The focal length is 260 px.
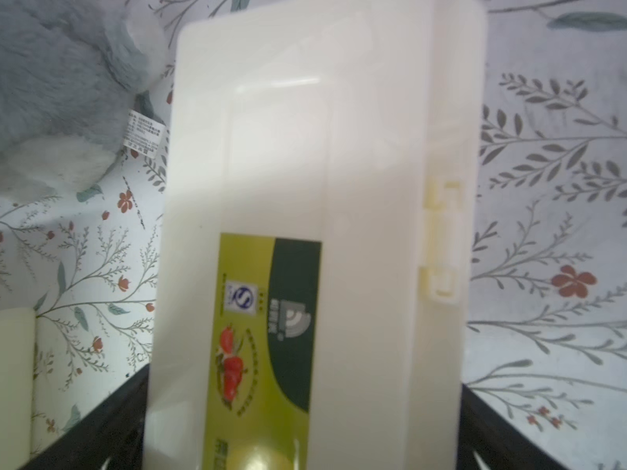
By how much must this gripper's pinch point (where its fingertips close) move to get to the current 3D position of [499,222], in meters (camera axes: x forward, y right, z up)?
(0.041, 0.097, 0.055)

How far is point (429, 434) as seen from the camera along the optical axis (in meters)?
0.077

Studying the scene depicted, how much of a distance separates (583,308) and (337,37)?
15.0 centimetres

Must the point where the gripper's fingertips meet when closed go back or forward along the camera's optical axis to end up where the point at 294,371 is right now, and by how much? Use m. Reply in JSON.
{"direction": "back", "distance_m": 0.021}

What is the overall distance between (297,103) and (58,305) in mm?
277

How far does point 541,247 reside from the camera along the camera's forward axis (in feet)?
0.433

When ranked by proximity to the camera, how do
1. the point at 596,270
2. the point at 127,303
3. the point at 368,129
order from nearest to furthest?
the point at 368,129 → the point at 596,270 → the point at 127,303

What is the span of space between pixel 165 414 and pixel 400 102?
10.9 cm

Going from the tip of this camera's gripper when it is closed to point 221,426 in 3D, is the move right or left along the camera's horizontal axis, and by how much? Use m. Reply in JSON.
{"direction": "left", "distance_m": 0.021}

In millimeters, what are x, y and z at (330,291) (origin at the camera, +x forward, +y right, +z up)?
(73, 4, -14)

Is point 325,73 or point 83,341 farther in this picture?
point 83,341

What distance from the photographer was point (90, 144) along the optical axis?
0.551 ft

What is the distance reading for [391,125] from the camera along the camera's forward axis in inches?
2.56

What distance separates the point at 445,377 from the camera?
0.249 feet

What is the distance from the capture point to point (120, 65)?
0.157 metres

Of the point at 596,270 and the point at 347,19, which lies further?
the point at 596,270

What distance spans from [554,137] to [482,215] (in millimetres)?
45

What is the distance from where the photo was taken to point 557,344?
0.129 metres

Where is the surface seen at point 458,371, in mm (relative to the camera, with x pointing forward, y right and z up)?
(76, 39, -35)

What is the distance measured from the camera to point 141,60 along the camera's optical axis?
15.6 cm

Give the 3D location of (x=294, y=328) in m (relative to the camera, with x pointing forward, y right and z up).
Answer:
(0.074, -0.006, -0.024)

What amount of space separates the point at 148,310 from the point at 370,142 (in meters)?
0.199

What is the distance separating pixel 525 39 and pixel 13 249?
420 mm

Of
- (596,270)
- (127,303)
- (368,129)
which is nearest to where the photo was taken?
(368,129)

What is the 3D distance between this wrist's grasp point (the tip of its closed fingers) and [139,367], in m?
0.161

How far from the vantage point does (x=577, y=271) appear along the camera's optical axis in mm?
128

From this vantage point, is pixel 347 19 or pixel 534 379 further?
pixel 534 379
